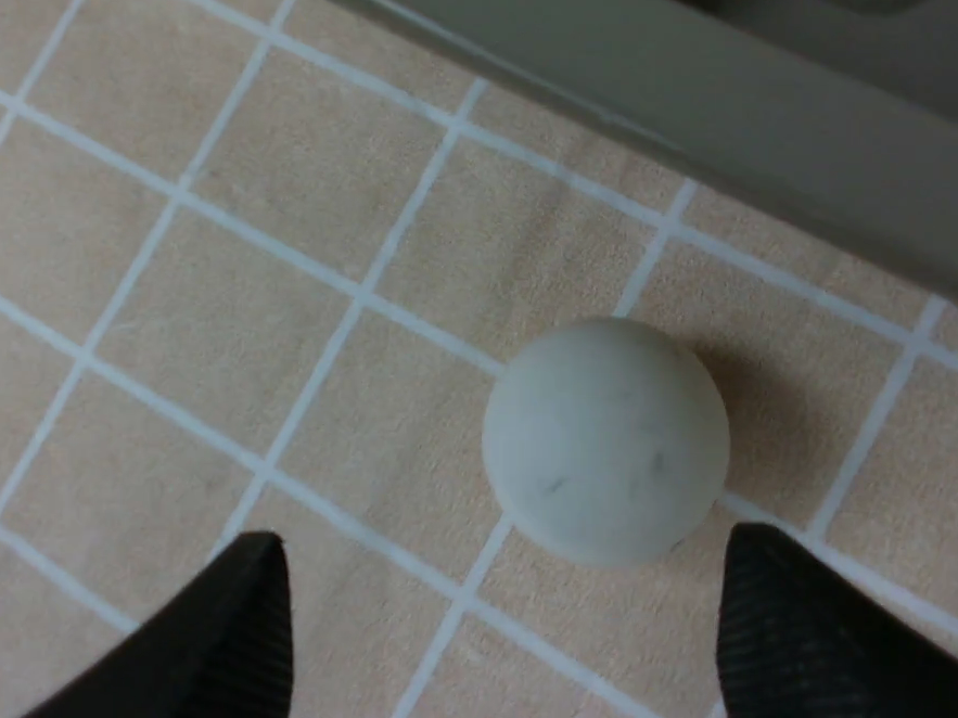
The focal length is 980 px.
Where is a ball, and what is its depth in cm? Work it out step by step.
Position in the image: (603, 432)
Edges: (503, 372), (708, 511)
Apparent size = √((708 − 503)² + (511 − 372)²) = 248 px
Real size ≈ 3.8 cm
Distance = focal length × real size ÷ apparent size = 980 × 3.8 ÷ 248 = 15.0 cm
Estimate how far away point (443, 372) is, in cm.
19.1
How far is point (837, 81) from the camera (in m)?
0.095
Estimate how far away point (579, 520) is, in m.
0.148
